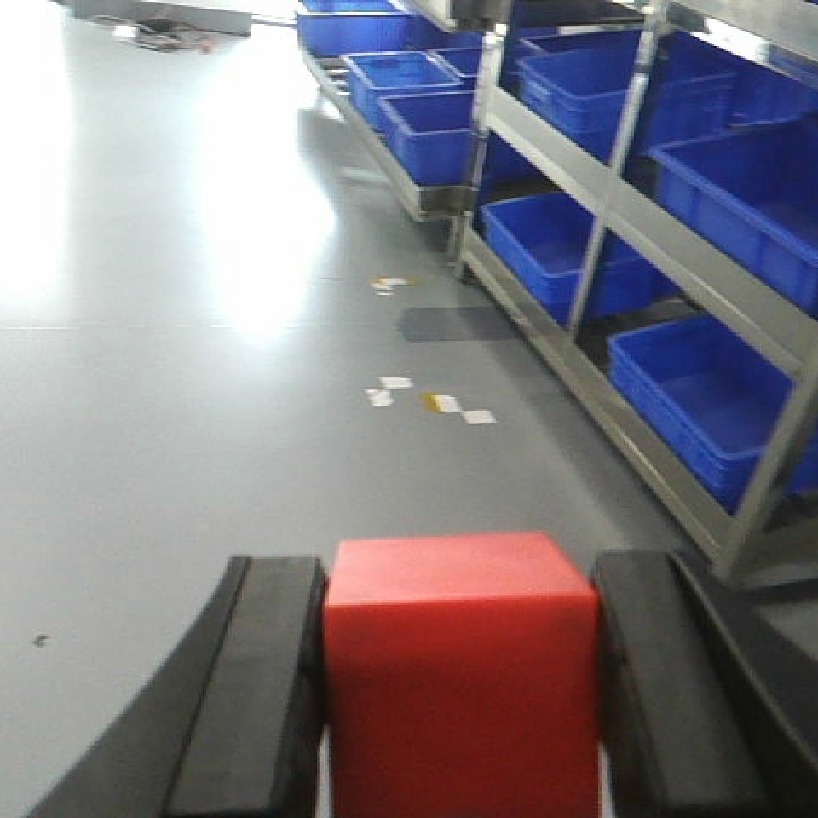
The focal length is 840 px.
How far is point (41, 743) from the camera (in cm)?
112.8
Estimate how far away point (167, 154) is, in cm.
293.4
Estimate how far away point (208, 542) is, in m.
1.471
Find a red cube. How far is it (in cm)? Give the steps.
Pixel: (460, 634)
Edge pixels: (328, 676), (595, 674)
Apparent size = sqrt((595 - 328)^2 + (676 - 674)^2) = 267 px
Real size: about 3.2 cm
Distance = focal length * real size / apparent size = 840 * 3.2 / 267 = 10.1 cm
